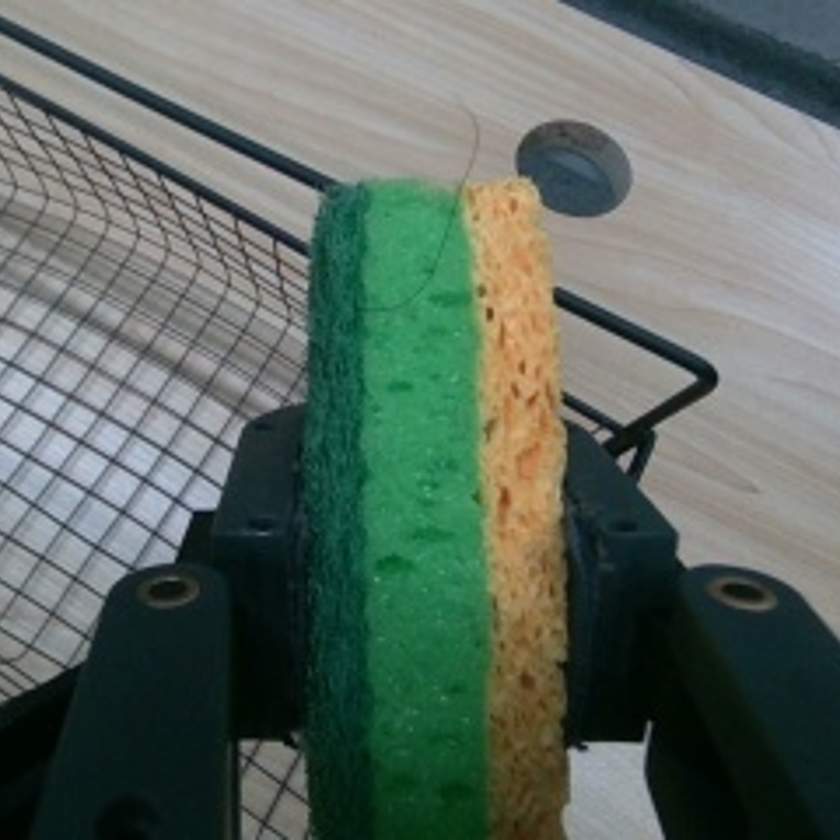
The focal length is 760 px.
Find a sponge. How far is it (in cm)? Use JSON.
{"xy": [432, 446], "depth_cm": 7.2}
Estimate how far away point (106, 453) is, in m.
0.262
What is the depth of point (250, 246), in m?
0.297
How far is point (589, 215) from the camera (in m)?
0.316
